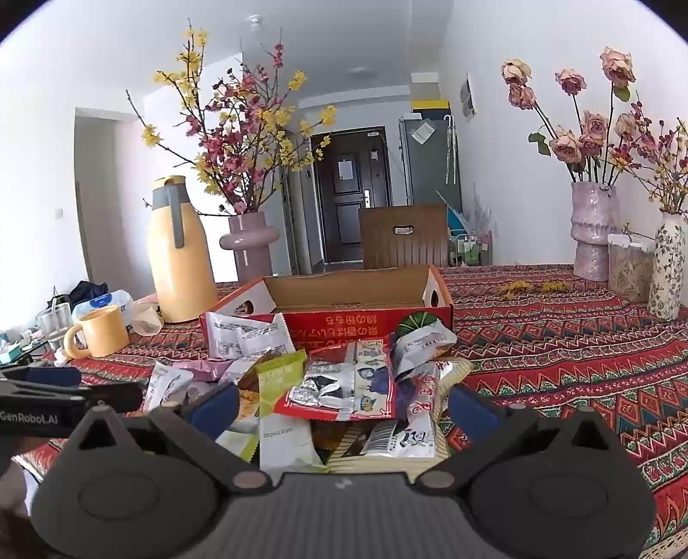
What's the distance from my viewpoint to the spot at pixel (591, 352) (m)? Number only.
0.318

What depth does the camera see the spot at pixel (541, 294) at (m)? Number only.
0.546

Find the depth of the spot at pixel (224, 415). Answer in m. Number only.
0.107

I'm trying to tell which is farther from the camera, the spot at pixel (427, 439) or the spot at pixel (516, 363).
spot at pixel (516, 363)

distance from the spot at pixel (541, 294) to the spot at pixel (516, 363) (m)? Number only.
0.297

